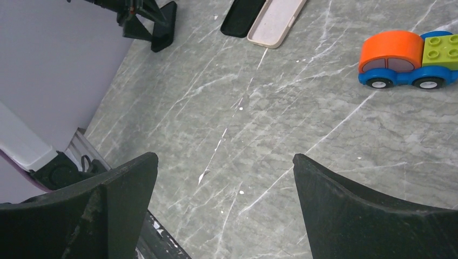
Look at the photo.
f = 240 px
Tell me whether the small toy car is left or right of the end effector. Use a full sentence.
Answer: Relative to the gripper, the small toy car is on the right.
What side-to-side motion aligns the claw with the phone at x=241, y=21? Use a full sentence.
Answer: The left/right gap between the gripper fingers and the phone at x=241, y=21 measures 20 mm to the right.
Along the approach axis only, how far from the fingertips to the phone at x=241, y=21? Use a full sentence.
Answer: For the fingertips to be even with the phone at x=241, y=21, the arm must advance 393 mm.
